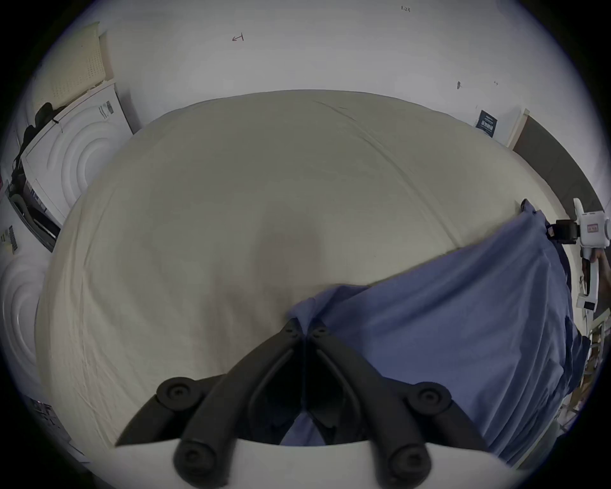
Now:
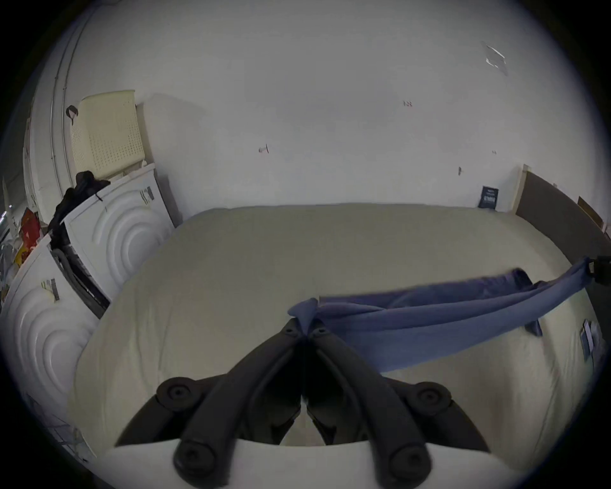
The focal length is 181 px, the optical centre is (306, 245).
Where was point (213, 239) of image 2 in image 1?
[172, 124]
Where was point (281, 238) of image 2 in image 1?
[252, 106]
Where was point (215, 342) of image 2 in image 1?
[148, 201]
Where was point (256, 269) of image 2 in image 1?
[218, 127]
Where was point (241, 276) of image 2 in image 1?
[197, 135]
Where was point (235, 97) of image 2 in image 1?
out of view
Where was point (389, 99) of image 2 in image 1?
out of view
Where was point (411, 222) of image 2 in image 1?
[406, 110]
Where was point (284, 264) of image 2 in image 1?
[254, 118]
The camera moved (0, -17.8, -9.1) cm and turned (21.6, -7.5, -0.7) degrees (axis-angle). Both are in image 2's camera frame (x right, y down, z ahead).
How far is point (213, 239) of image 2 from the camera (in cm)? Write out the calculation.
In image 1: (172, 124)
Lens distortion: too large to triangulate
Estimated depth ~ 61.8 cm
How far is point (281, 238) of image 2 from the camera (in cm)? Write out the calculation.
In image 1: (252, 106)
Lens distortion: too large to triangulate
Estimated depth ~ 58.3 cm
